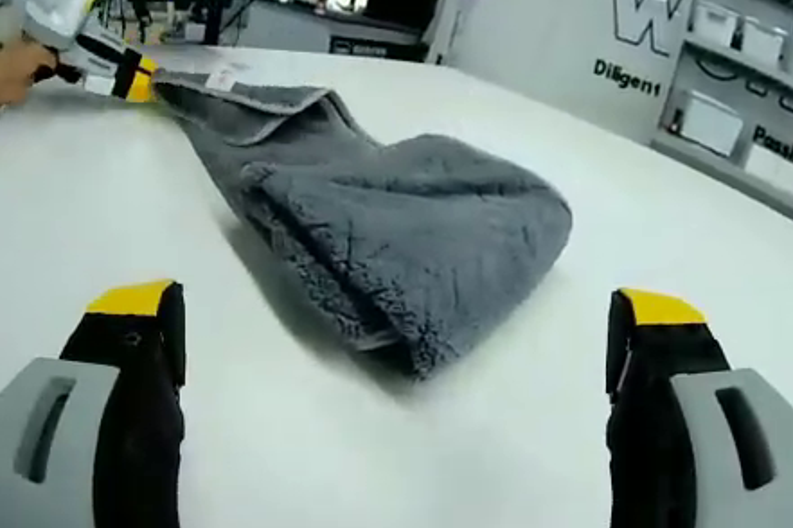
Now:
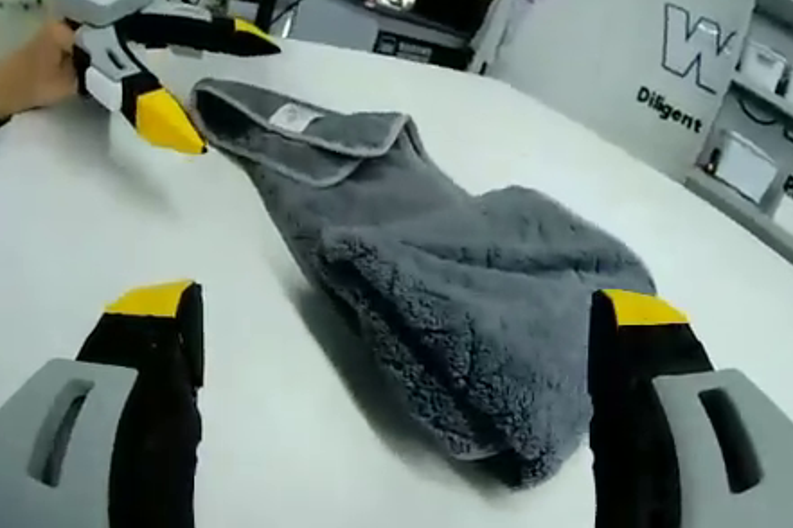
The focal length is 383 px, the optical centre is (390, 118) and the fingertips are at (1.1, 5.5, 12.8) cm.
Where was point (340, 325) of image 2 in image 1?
[258, 244]
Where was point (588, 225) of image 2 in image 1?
[494, 158]
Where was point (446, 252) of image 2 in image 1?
[349, 180]
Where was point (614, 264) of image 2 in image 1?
[518, 188]
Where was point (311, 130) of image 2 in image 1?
[237, 89]
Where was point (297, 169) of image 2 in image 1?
[230, 134]
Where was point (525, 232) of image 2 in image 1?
[429, 167]
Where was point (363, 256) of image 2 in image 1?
[266, 177]
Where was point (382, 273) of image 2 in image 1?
[279, 187]
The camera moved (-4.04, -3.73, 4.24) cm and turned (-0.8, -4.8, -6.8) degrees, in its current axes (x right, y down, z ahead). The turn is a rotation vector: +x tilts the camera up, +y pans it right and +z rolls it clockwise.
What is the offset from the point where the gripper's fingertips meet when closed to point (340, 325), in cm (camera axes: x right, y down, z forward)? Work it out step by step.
Same point in image 1: (258, 244)
Lens distortion: too large to triangulate
Depth ≈ 17.1 cm
Right of the camera ≈ -2.5 cm
Down from the camera ≈ 10.5 cm
Offset = (right, down, depth) − fingertips = (-2.5, 10.5, 17.1) − (1.1, 5.5, 12.8) = (-3.6, 5.0, 4.3) cm
Is that point where the fingertips would close? no
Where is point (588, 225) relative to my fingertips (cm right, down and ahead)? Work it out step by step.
Same point in image 1: (494, 158)
Lens distortion: too large to triangulate
Depth ≈ 23.1 cm
Right of the camera ≈ 13.7 cm
Down from the camera ≈ 7.4 cm
Offset = (right, down, depth) − fingertips = (13.7, 7.4, 23.1) − (1.1, 5.5, 12.8) = (12.6, 1.9, 10.3) cm
Is that point where the fingertips would close? no
